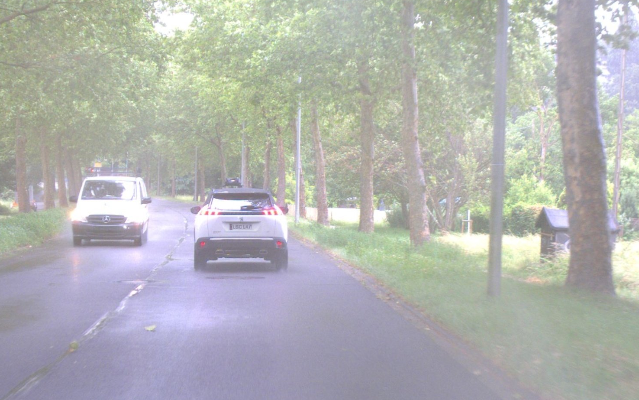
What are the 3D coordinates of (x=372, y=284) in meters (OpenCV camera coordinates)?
(0.86, 1.37, 24.19)

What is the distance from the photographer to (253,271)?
27250 millimetres

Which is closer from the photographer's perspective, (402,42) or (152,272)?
(152,272)

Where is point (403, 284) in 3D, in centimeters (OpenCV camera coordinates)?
(127, 127, 2246)

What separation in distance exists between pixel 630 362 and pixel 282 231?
48.8 ft

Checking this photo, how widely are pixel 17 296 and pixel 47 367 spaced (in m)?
8.30

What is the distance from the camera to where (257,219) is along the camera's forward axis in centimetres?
2671

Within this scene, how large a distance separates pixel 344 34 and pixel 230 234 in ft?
50.6

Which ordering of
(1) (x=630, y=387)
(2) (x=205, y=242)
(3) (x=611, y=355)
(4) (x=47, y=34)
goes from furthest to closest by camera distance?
(4) (x=47, y=34) → (2) (x=205, y=242) → (3) (x=611, y=355) → (1) (x=630, y=387)

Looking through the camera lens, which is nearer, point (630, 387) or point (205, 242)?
point (630, 387)

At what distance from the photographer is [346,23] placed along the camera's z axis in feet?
132

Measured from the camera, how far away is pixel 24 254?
112 feet

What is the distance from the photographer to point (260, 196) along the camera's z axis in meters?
27.1

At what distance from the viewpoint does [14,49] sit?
4715 cm

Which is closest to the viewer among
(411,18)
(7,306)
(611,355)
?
(611,355)

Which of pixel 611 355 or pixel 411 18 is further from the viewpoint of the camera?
pixel 411 18

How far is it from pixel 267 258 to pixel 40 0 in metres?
15.4

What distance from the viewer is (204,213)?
28948 millimetres

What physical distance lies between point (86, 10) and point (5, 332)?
31.0 metres

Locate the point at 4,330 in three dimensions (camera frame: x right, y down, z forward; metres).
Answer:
(-3.33, 1.37, 15.59)

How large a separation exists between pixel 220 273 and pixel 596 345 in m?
14.3

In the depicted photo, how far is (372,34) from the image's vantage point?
40.7 m

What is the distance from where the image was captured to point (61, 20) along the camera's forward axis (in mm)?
42653
